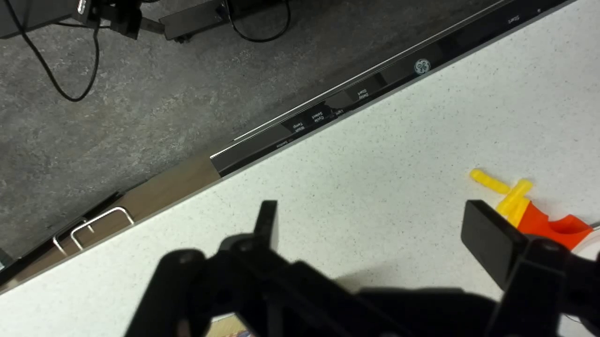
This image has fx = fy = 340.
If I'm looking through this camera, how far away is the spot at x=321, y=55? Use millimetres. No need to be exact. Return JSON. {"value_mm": 1188}
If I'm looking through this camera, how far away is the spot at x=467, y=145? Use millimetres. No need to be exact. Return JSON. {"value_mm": 426}
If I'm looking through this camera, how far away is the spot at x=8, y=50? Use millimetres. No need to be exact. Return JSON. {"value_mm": 1165}
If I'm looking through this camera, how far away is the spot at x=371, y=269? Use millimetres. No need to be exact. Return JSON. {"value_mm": 470}
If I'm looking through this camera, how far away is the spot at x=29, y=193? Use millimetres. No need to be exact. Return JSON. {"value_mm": 1312}
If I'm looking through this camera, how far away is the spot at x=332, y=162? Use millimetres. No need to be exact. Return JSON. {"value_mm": 425}
